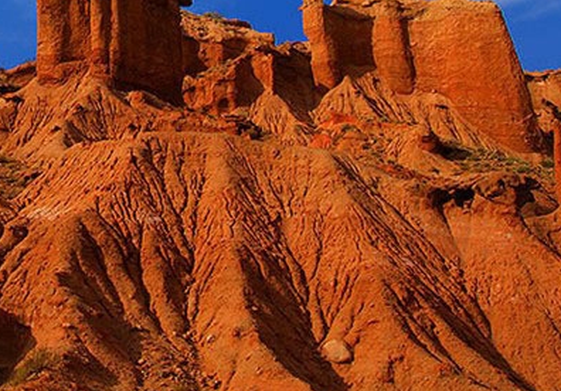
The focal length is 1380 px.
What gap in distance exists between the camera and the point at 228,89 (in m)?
62.9

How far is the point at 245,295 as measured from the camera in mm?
33148

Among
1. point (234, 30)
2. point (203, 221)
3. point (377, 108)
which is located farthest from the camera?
point (234, 30)

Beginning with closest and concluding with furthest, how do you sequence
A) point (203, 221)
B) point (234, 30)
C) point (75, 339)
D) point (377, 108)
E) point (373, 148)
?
point (75, 339)
point (203, 221)
point (373, 148)
point (377, 108)
point (234, 30)

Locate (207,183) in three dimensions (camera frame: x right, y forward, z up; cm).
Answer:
(-203, 3854, 34)

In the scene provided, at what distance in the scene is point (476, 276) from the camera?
37.1m

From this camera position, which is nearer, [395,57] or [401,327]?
[401,327]

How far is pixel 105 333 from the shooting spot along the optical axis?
101ft

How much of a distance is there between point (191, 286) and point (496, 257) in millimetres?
8575

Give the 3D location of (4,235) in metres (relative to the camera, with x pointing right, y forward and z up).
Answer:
(-6.82, 34.48, -1.00)

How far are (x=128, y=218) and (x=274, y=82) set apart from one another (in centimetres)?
2863

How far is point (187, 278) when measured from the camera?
3473 centimetres

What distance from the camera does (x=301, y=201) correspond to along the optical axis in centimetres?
3876

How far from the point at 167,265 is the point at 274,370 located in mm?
5608

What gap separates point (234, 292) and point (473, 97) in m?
34.7

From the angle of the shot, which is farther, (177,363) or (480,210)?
(480,210)

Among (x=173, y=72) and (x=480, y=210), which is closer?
(x=480, y=210)

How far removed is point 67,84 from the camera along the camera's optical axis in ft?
168

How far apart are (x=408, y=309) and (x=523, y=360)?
10.7 feet

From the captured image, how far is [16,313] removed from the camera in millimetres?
31244

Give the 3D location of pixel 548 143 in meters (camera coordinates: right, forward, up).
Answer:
(13.00, 66.41, 2.50)

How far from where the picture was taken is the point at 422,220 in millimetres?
39045

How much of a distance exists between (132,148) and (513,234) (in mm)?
10988
